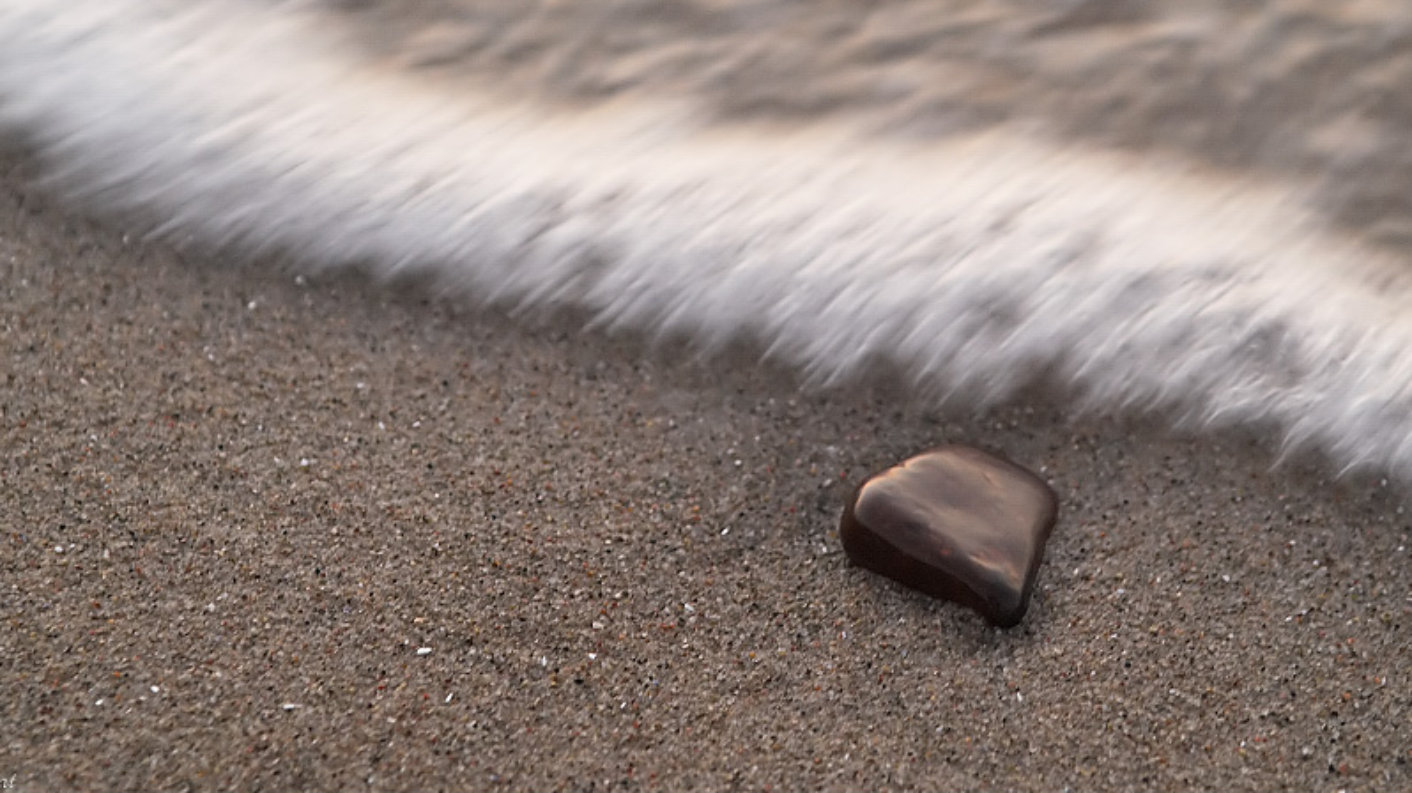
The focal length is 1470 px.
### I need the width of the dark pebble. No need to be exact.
Around 5 centimetres

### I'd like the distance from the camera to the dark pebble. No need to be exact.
Around 36 centimetres

